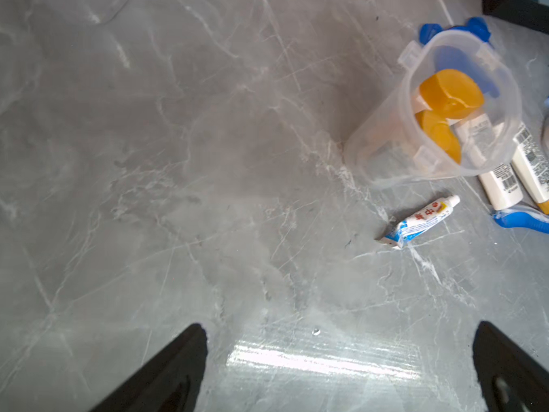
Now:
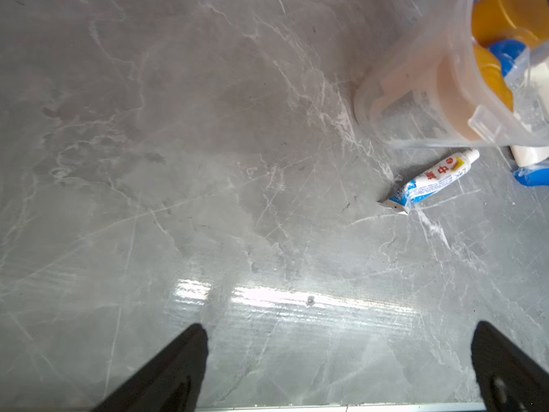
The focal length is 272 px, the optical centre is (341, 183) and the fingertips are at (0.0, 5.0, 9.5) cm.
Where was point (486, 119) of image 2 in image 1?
[427, 155]
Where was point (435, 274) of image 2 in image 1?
[429, 307]
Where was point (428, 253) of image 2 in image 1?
[422, 287]
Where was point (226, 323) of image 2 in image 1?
[240, 349]
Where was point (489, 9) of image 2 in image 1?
[432, 85]
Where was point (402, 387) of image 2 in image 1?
out of view
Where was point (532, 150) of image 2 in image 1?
[504, 195]
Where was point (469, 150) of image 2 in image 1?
[450, 196]
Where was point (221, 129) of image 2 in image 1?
[248, 177]
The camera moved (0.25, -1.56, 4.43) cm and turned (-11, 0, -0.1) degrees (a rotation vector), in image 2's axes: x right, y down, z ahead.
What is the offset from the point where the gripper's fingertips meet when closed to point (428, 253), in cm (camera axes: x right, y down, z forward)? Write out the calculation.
Same point in image 1: (422, 287)
Lens distortion: small, but non-square pixels can throw off triangulation
Estimated depth ≈ 25.8 cm
Right of the camera ≈ 8.3 cm
Down from the camera ≈ 6.2 cm
From the fingertips = (right, down, depth) − fingertips = (8.3, 6.2, 25.8) − (0.0, 5.0, 9.5) = (8.3, 1.2, 16.3) cm
Is that point where the fingertips would close? no
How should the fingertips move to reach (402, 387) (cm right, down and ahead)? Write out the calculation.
Same point in image 1: out of view, so can't triangulate
Estimated depth ≈ 25.9 cm
Right of the camera ≈ 5.9 cm
Down from the camera ≈ 18.2 cm
From the fingertips = (right, down, depth) − fingertips = (5.9, 18.2, 25.9) − (0.0, 5.0, 9.5) = (5.9, 13.2, 16.4) cm
Is that point where the fingertips would close? no
